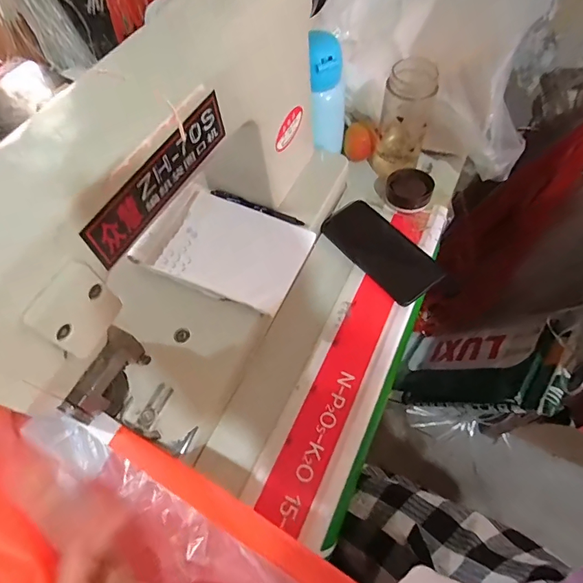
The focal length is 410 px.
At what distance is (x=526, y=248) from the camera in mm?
875

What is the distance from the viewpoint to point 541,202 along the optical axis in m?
0.812

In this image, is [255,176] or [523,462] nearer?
[255,176]

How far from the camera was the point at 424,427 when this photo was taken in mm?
1094

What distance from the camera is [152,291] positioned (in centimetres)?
48.4

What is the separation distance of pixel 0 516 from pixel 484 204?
3.505 ft

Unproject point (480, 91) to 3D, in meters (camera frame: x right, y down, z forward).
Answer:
(0.280, -0.296, 0.606)

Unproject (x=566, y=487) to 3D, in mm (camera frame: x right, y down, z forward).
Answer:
(670, 479, 1002)

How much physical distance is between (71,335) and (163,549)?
0.741 feet

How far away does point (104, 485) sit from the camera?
1.263 ft

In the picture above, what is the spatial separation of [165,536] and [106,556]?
0.193 ft

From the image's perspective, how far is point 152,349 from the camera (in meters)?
0.452

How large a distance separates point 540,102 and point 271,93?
0.707 m

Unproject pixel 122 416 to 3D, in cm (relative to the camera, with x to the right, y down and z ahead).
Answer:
(-17.2, 12.7, 41.6)

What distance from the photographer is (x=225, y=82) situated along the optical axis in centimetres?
35.7

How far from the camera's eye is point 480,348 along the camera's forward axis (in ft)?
3.144

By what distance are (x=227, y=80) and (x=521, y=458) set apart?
1.132 m

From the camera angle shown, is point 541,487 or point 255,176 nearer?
point 255,176

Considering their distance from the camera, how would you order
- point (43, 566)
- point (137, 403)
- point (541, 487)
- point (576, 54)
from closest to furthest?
point (43, 566) → point (137, 403) → point (576, 54) → point (541, 487)

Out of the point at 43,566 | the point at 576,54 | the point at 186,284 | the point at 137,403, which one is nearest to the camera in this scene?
the point at 43,566

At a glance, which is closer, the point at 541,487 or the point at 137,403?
the point at 137,403

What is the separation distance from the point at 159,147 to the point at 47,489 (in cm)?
34.2

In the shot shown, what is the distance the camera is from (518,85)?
0.853 meters
